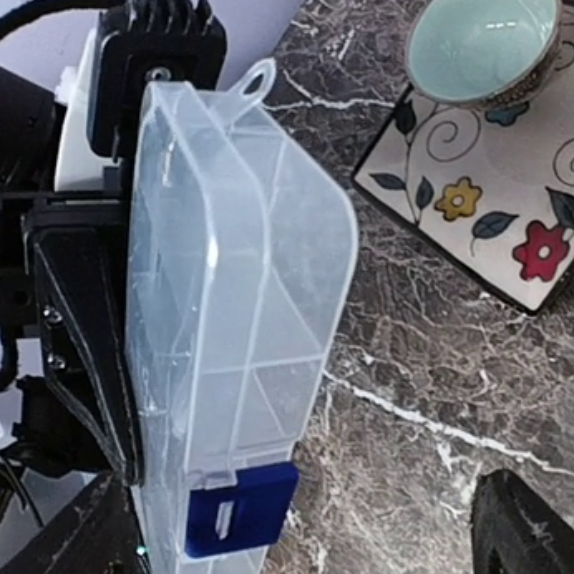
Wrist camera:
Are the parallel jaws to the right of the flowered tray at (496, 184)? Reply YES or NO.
NO
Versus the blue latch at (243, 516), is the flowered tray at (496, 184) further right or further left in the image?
Right
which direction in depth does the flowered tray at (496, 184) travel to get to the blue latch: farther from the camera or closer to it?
Closer
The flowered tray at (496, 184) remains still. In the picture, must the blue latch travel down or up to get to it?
Up
